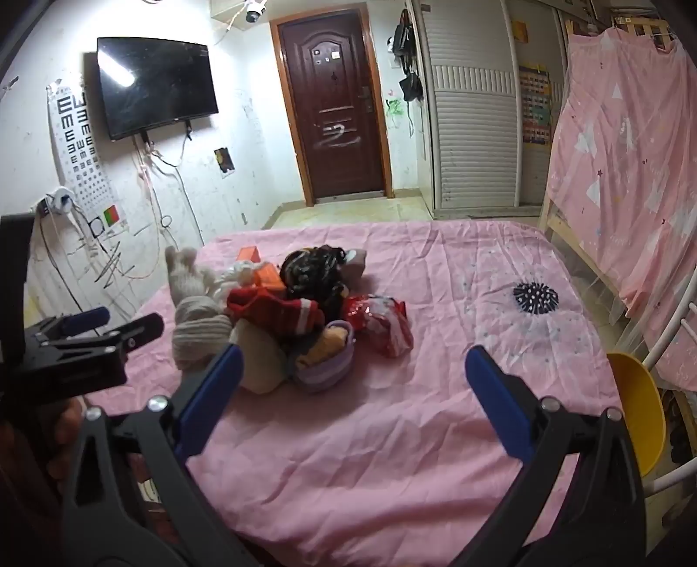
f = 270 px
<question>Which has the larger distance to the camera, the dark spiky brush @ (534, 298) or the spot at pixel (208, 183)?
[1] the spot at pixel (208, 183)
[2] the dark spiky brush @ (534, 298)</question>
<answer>1</answer>
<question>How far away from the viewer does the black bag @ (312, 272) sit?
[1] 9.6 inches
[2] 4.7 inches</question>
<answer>1</answer>
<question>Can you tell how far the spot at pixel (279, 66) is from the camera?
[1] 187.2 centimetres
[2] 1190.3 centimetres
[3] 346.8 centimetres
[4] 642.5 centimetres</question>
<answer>1</answer>
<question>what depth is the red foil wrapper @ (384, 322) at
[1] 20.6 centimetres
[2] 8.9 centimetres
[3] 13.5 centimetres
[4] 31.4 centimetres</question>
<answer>1</answer>
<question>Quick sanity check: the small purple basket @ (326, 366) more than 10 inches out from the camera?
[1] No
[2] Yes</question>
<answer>1</answer>
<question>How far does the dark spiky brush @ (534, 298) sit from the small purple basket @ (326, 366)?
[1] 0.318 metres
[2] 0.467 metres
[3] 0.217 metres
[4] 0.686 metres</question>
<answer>3</answer>
